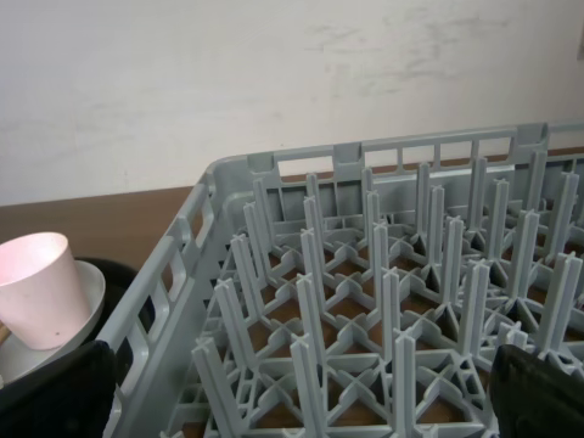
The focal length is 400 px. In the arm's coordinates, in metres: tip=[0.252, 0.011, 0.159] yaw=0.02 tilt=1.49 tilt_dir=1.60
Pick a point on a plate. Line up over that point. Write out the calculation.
Plate: pixel (16, 359)
Where the gripper would land: below the picture
Gap right in the picture: about -0.276 m
Gap up in the picture: about 0.173 m
Picture right, in the arm's axes = (cos(yaw), sin(yaw)) = (cos(0.02), sin(0.02)) = (1.000, 0.020)
Picture up, in the arm's axes = (-sin(yaw), cos(yaw)) = (-0.020, 1.000)
Move = gap right * picture right + gap up * picture up = -0.276 * (1.000, 0.020) + 0.173 * (-0.020, 1.000) = (-0.279, 0.167) m
Target = tip + move = (0.252, 0.011) + (-0.279, 0.167) = (-0.027, 0.178) m
Distance to move = sqrt((-0.279)^2 + 0.167^2) = 0.325 m
Lined up already (within 0.02 m)? 0.325 >= 0.02, so no
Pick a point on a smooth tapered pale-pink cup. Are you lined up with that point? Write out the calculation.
Smooth tapered pale-pink cup: pixel (51, 318)
Where the gripper would land: below the picture
Gap right in the picture: about -0.231 m
Gap up in the picture: about 0.182 m
Picture right, in the arm's axes = (cos(yaw), sin(yaw)) = (cos(0.02), sin(0.02)) = (1.000, 0.020)
Picture up, in the arm's axes = (-sin(yaw), cos(yaw)) = (-0.020, 1.000)
Move = gap right * picture right + gap up * picture up = -0.231 * (1.000, 0.020) + 0.182 * (-0.020, 1.000) = (-0.235, 0.177) m
Target = tip + move = (0.252, 0.011) + (-0.235, 0.177) = (0.017, 0.188) m
Distance to move = sqrt((-0.235)^2 + 0.177^2) = 0.294 m
Lined up (within 0.02 m)? 0.294 >= 0.02, so no
